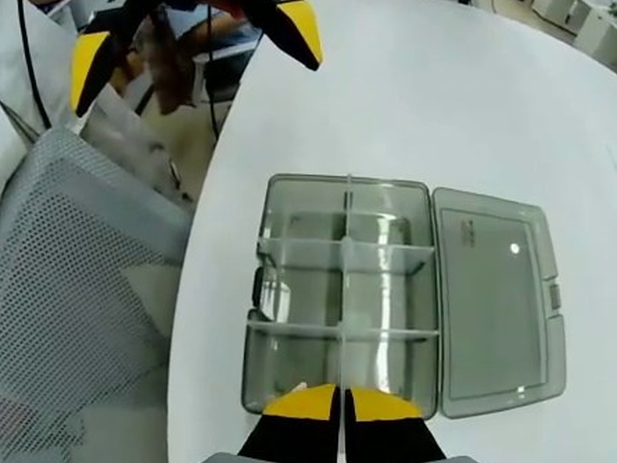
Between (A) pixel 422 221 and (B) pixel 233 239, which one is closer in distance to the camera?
(A) pixel 422 221

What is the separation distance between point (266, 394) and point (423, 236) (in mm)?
161

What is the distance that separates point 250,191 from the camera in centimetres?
26.1

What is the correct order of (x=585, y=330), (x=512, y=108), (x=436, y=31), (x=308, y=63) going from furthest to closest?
(x=436, y=31) → (x=512, y=108) → (x=585, y=330) → (x=308, y=63)

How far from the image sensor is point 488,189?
0.245 metres

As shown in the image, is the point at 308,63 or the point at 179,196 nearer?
the point at 308,63

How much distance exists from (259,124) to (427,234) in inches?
8.18

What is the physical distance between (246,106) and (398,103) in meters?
0.173

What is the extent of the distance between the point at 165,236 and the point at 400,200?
198mm

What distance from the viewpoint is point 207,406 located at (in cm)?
18.4

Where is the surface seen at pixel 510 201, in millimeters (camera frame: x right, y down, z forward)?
(166, -29, 201)

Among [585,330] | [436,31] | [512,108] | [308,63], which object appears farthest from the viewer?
[436,31]

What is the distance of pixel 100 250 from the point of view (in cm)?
18.7

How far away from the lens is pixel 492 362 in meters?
0.158

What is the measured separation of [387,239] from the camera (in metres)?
0.230

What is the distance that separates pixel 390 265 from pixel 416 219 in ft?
0.134

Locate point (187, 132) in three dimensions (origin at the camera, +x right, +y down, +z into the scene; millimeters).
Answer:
(-633, -519, 1380)

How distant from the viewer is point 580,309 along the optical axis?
0.183m

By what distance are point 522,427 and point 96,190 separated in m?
0.381

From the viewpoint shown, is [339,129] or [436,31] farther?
[436,31]

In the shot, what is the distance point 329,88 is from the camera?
318mm

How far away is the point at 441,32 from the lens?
1.281 ft

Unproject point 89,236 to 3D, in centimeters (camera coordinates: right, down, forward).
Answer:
(-16.7, -0.1, 17.8)
